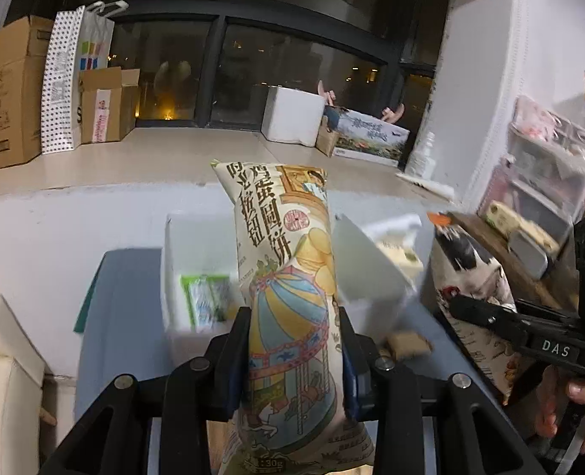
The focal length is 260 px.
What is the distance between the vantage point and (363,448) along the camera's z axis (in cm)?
6.9

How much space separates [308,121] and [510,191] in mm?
747

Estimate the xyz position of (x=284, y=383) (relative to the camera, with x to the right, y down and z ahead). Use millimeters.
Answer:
(-3, 48, 77)

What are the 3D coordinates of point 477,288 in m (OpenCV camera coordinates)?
(0.150, 0.040, 0.170)

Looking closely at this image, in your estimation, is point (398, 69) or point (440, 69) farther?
point (398, 69)

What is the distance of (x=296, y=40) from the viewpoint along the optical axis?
2.534 ft

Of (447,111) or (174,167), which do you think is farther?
(447,111)

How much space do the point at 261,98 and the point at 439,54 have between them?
70.4 centimetres

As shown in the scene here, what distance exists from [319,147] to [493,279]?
0.743 meters

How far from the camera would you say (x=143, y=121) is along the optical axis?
0.746 m

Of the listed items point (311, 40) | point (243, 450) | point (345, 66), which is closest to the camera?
point (243, 450)

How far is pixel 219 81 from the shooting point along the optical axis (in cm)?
78.9

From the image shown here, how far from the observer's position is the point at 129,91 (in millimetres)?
558

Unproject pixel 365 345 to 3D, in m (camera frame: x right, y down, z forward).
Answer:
(0.026, 0.039, 0.085)

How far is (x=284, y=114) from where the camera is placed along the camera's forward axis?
0.753 metres

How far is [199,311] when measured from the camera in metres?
0.330

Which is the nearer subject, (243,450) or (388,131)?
(243,450)

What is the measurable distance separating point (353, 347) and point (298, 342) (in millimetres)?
19

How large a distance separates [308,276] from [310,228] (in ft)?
0.079

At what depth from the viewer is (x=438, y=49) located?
0.724 metres

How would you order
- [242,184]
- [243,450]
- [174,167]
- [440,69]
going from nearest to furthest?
1. [243,450]
2. [242,184]
3. [174,167]
4. [440,69]

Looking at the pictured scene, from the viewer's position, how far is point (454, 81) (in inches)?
25.33

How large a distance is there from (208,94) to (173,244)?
67.4cm
